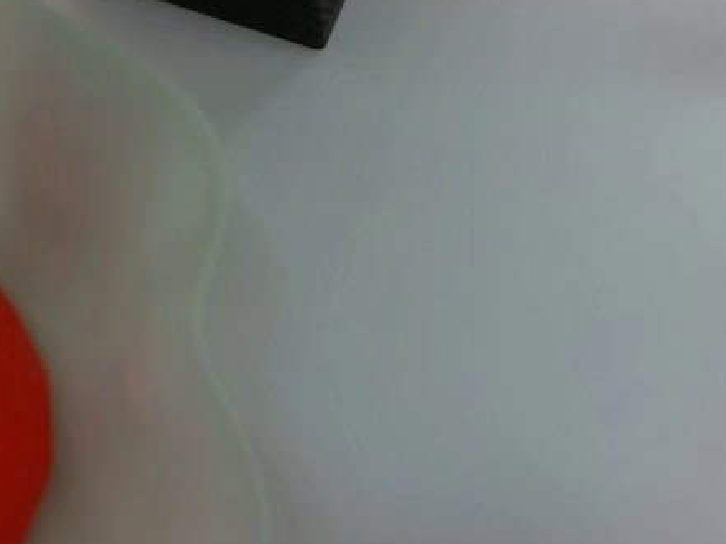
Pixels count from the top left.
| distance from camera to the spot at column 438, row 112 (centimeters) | 23.3 |
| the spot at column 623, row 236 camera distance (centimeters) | 22.3 |
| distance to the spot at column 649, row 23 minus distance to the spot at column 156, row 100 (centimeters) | 5.5 |
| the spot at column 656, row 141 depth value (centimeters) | 22.9 |
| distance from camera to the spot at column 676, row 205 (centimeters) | 22.5 |
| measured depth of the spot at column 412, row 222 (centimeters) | 22.6 |
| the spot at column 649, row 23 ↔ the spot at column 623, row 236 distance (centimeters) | 5.3 |
